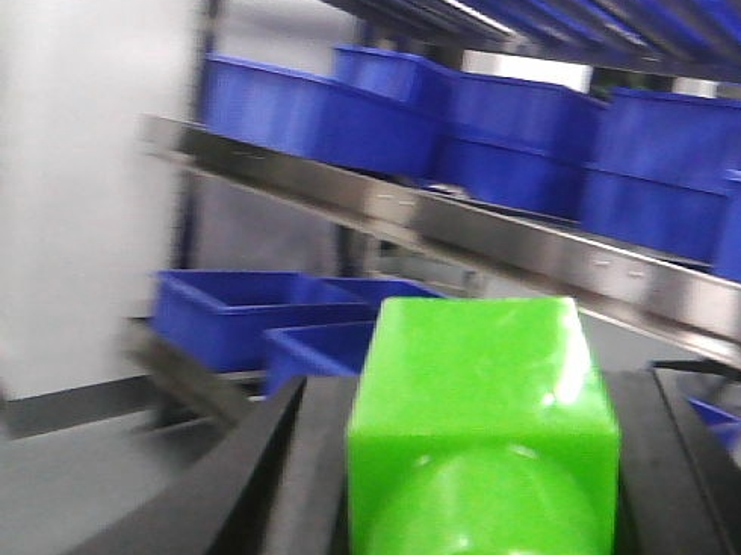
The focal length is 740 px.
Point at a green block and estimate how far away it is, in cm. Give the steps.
Location: (486, 436)
Edges: (348, 452), (617, 452)
Apparent span = 617 - 348 = 269 px
Real span ≈ 3.1 cm
Depth = focal length · real span / apparent span = 740 · 3.1 / 269 = 8.5 cm
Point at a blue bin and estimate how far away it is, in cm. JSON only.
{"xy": [213, 315], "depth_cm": 184.6}
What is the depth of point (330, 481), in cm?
9.6
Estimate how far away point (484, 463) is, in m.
0.08
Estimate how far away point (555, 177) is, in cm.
183.7
